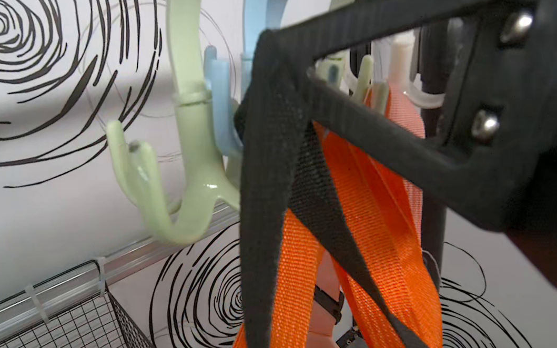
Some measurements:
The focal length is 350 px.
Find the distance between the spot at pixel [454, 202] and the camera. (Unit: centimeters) Roughly 9.8 cm.
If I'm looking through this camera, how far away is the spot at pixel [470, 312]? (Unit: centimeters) Roughly 66.4 cm.
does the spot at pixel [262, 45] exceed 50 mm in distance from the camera Yes.
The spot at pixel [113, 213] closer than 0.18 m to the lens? No.
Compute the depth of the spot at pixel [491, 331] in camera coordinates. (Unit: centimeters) Roughly 63.9 cm.
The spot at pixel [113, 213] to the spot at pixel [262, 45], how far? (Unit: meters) Roughly 0.396 m.
